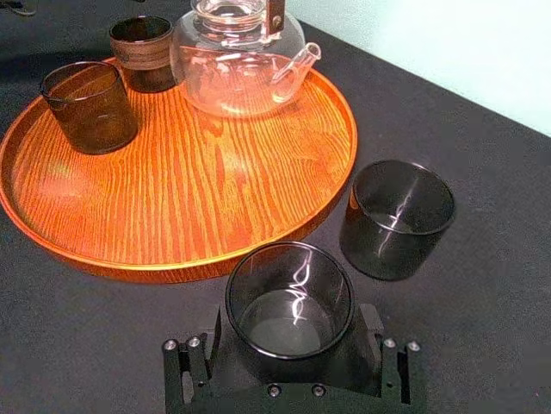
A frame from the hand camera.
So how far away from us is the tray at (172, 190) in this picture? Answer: 292 millimetres
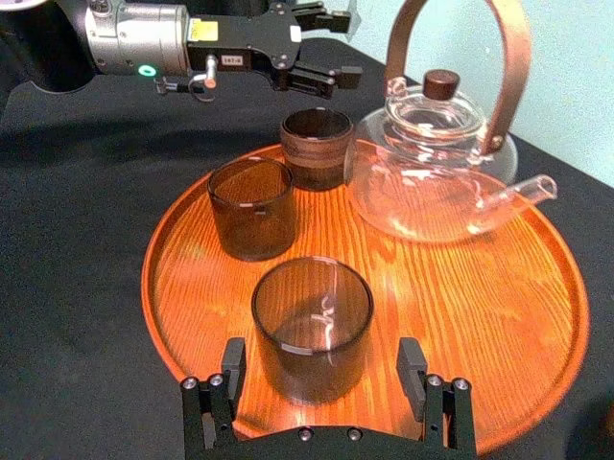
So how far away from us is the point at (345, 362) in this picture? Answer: 195 millimetres
